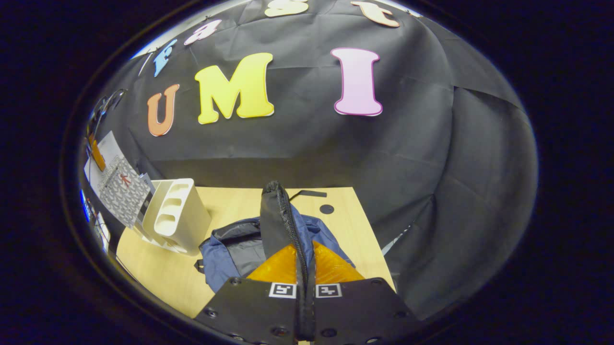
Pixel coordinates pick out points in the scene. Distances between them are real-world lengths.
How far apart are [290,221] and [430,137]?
2.180 feet

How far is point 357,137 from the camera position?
1.737 ft

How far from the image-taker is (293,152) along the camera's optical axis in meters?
0.59

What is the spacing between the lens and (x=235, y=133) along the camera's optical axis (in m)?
0.56

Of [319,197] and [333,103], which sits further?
[319,197]

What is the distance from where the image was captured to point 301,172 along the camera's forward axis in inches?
25.65

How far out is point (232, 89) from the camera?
1.454 ft

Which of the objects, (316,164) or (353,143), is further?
(316,164)

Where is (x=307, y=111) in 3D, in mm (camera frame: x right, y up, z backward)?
(11, 296, -489)

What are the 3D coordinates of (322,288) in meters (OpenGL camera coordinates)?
(0.010, -0.061, -0.067)

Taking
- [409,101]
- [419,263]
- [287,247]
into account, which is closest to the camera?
[287,247]

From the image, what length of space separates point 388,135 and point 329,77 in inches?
12.45

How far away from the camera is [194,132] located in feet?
1.83

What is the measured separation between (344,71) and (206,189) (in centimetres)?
88.0

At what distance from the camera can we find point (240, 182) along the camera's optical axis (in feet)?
2.33

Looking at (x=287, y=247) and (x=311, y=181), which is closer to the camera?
(x=287, y=247)

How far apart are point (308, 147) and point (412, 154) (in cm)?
42.4

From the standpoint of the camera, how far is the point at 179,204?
0.39 meters

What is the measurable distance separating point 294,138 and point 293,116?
9.4 centimetres

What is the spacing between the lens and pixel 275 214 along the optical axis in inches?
6.44

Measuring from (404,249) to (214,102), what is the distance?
1.23 m

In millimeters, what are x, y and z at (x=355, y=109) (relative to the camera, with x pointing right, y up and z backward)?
(177, 305, -460)

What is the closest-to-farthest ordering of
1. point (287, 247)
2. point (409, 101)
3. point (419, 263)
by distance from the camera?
point (287, 247) < point (409, 101) < point (419, 263)
